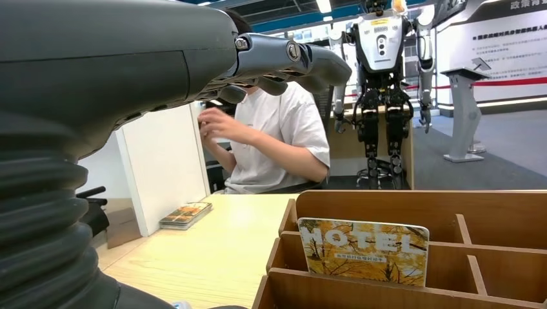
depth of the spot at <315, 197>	18 cm
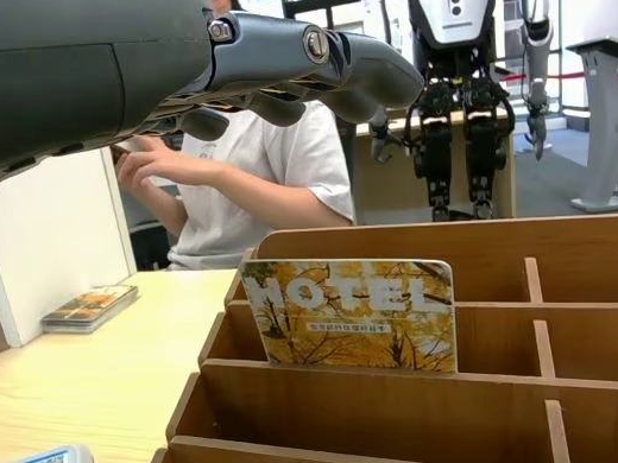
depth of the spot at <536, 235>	16 cm
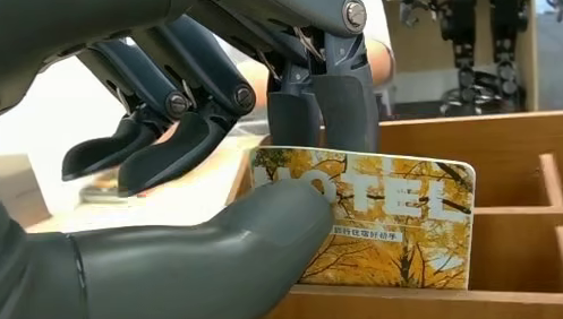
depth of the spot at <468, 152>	16 cm
